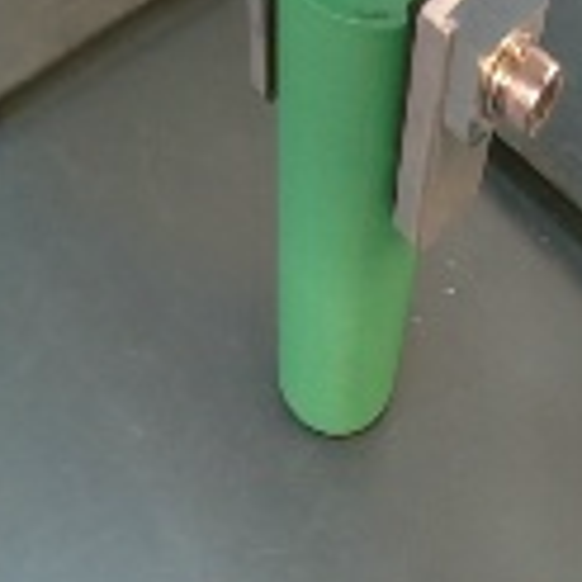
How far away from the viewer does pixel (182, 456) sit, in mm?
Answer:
approximately 195 mm
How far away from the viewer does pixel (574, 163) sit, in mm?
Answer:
approximately 221 mm
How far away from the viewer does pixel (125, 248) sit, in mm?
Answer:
approximately 225 mm
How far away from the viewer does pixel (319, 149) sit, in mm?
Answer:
approximately 135 mm
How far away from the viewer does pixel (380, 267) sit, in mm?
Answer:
approximately 154 mm
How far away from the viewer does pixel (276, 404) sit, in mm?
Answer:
approximately 202 mm
